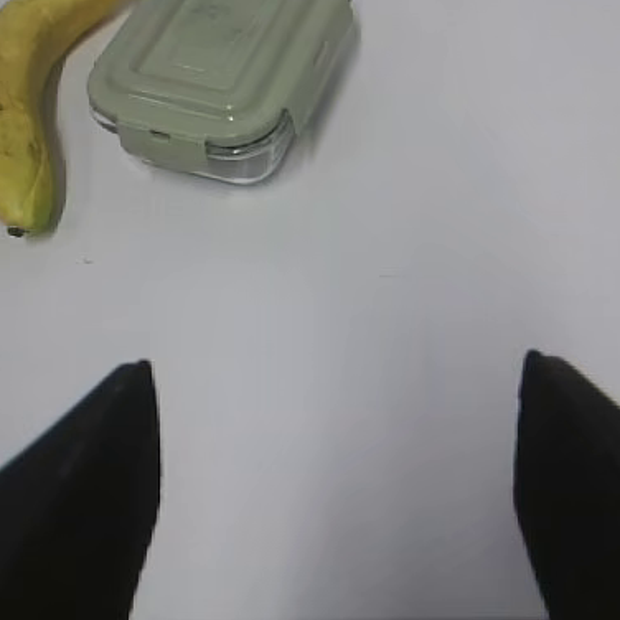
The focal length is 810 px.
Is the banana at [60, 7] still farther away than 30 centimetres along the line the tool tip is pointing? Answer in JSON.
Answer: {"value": true}
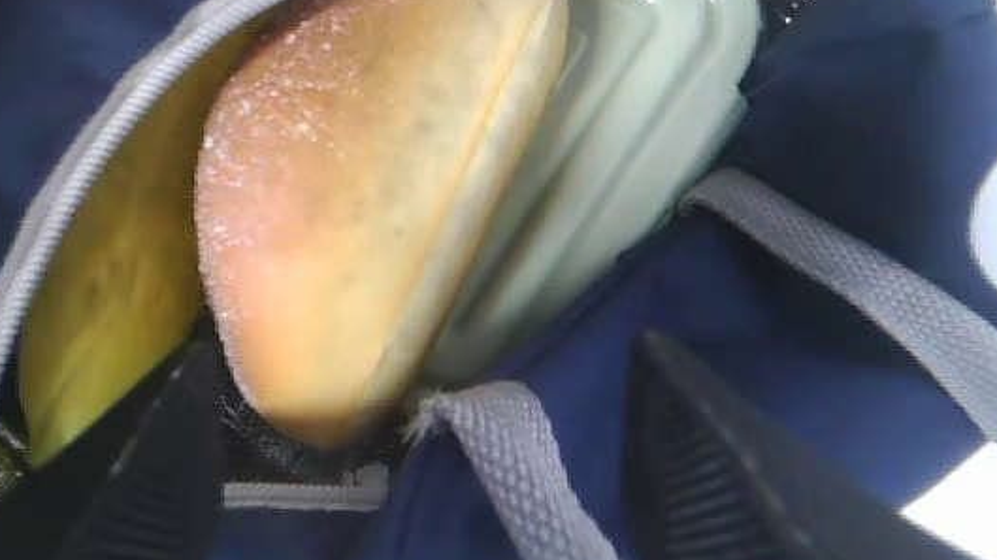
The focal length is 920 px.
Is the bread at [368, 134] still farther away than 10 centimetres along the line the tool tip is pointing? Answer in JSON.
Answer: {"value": false}
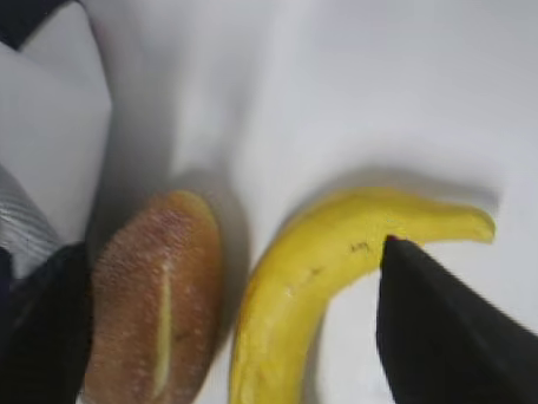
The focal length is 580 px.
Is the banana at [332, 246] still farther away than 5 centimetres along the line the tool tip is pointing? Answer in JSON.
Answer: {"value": true}
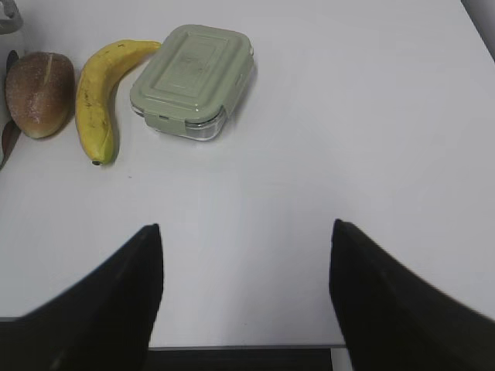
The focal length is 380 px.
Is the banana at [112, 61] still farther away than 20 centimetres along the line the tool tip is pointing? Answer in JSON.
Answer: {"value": true}
